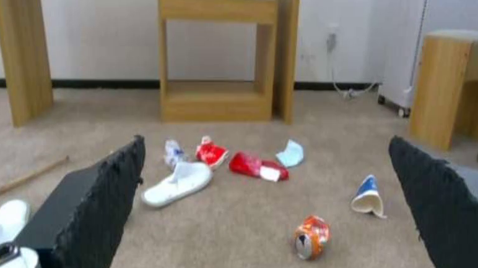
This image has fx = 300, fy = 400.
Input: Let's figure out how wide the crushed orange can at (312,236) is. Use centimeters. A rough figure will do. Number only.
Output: 8
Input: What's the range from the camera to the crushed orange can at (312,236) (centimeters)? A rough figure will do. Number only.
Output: 76
